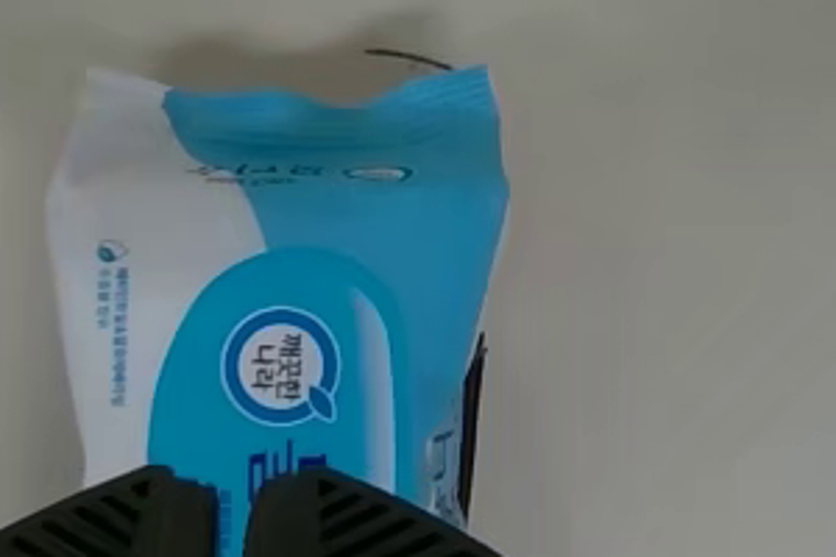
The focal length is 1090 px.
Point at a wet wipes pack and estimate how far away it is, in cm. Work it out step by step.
Location: (274, 254)
Edge pixels: (70, 385), (460, 379)
Size in the image = √((460 - 70)² + (385 - 379)²) = 390 px
Real size ≈ 6.8 cm
Distance from the camera = focal length · real size / size in the image = 1090 · 6.8 / 390 = 19.0 cm
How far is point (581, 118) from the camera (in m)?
0.230
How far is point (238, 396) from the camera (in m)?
0.184
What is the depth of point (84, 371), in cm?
18.8
